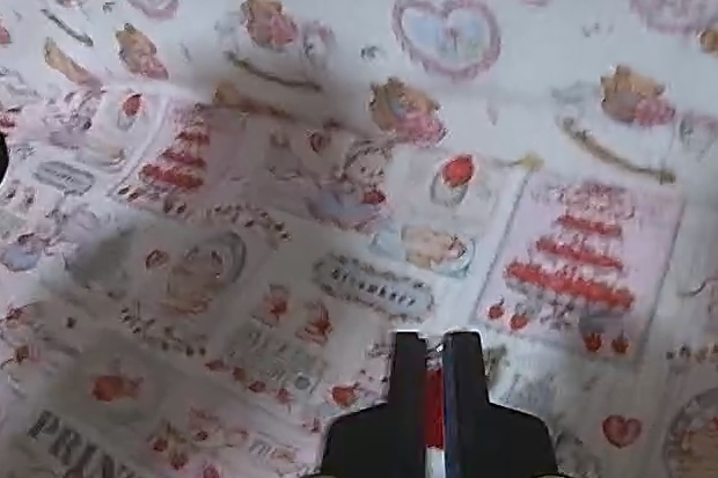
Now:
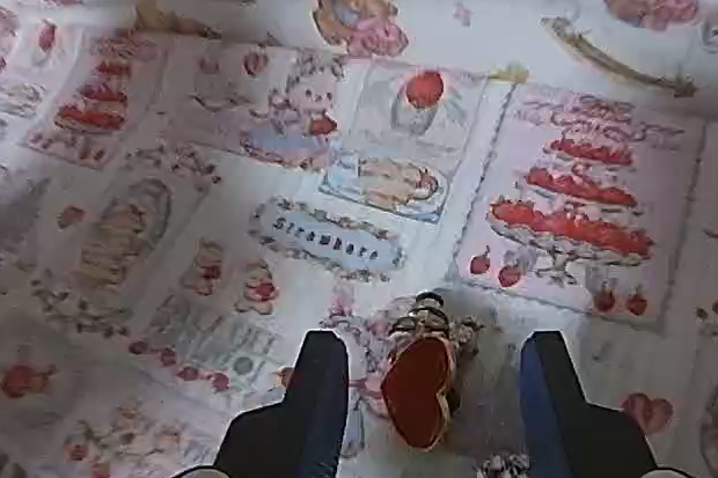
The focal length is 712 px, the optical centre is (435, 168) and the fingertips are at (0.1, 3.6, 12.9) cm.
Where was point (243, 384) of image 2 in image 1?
[302, 398]
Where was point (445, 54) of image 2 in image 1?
[476, 144]
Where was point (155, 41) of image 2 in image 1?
[232, 116]
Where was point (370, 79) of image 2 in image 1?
[414, 160]
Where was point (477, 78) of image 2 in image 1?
[501, 163]
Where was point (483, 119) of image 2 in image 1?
[504, 197]
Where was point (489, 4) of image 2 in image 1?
[512, 105]
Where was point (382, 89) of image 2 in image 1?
[424, 169]
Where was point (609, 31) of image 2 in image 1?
[606, 129]
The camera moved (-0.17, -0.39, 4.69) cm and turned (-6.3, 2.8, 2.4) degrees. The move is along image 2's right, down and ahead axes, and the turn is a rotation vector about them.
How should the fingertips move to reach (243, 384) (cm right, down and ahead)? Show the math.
Same point in image 1: (302, 398)
Lens distortion: large, but it has little effect on this depth
Without the rotation = (302, 398) rotated by (6.3, -2.8, -2.4) degrees = (278, 322)
Disparity in y = 322 − 384 = -62 px
Pixels from centre = 322 − 168 = 154 px
Depth = (focal length × move down − pixels from centre × move ahead) / disparity = (712 × (-0.39) − 154 × 4.69) / (-62) = (-277.68 − 722.26) / (-62) = -999.94 / (-62) = 16.1 cm
Right of the camera ≈ -4.6 cm
Down from the camera ≈ 5.2 cm
From the fingertips = (right, down, depth) − fingertips = (-4.6, 5.2, 16.1) − (0.1, 3.6, 12.9) = (-4.7, 1.6, 3.2) cm
Would closing now pinch that exact spot? no
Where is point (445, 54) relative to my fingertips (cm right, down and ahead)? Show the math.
Same point in image 1: (476, 144)
Lens distortion: small
Without the rotation = (476, 144) rotated by (6.3, -2.8, -2.4) degrees = (439, 64)
Disparity in y = 64 − 54 = 10 px
Pixels from centre = 64 − 168 = -104 px
Depth = (focal length × move down − pixels from centre × move ahead) / disparity = (712 × (-0.39) − (-104) × 4.69) / 10 = (-277.68 − (-487.76)) / 10 = 210.08 / 10 = 21.0 cm
Right of the camera = (x − centre x) × depth / focal length = (445 − 435) × 21.0 / 712 = 0.3 cm
Down from the camera = (y − centre y) × depth / focal length = (54 − 168) × 21.0 / 712 = -3.4 cm
From the fingertips = (right, down, depth) − fingertips = (0.3, -3.4, 21.0) − (0.1, 3.6, 12.9) = (0.2, -7.0, 8.1) cm
Would closing now pinch that exact spot? no
